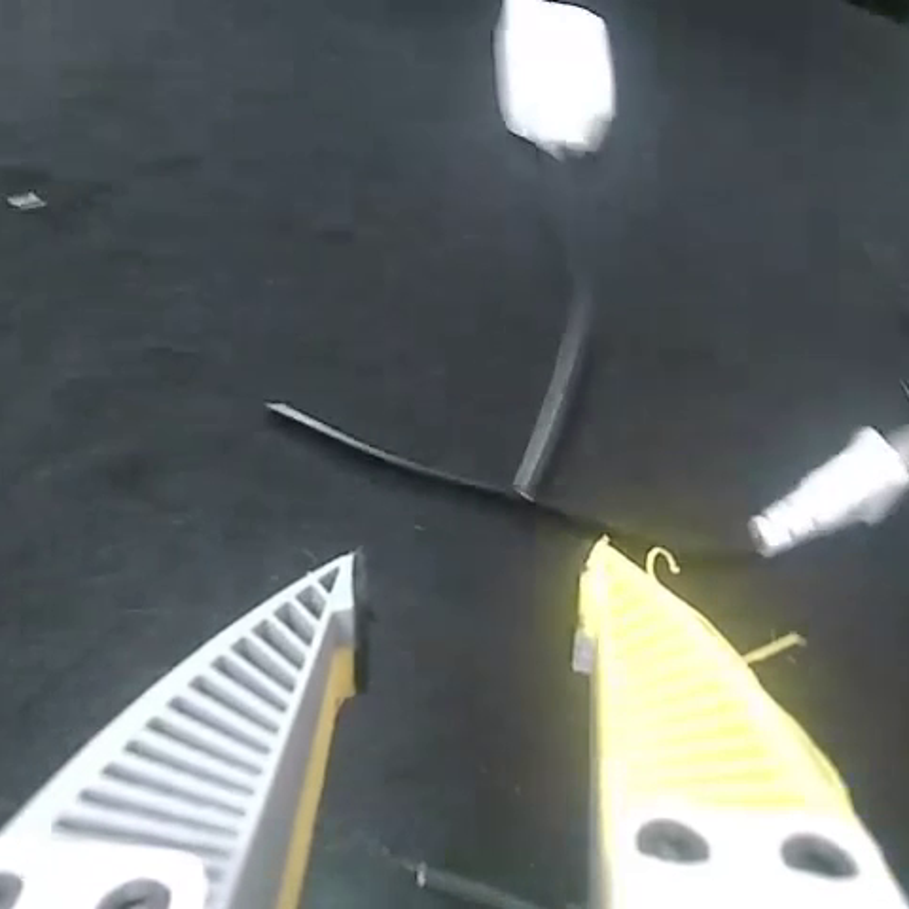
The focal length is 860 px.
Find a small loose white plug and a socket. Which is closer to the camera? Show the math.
Small loose white plug: at (836, 489), depth ≈ 23.4 cm
Socket: at (552, 71), depth ≈ 28.0 cm
Depths: 23.4 < 28.0
Closer to the camera: small loose white plug
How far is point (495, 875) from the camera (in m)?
0.171
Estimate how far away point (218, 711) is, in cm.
8.6
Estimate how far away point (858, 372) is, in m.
0.264
